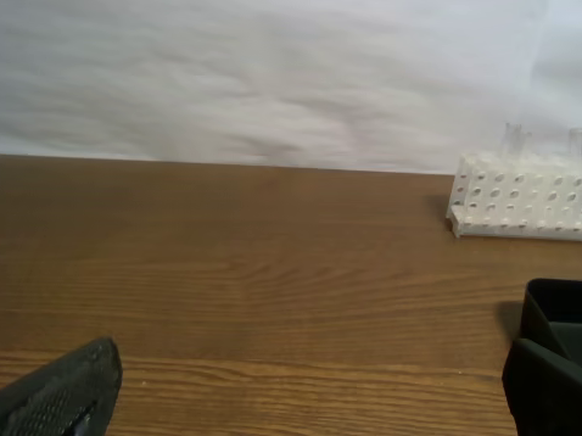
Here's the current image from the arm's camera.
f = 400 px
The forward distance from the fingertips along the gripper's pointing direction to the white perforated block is 353 mm.
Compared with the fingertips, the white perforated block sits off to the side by 230 mm to the right.
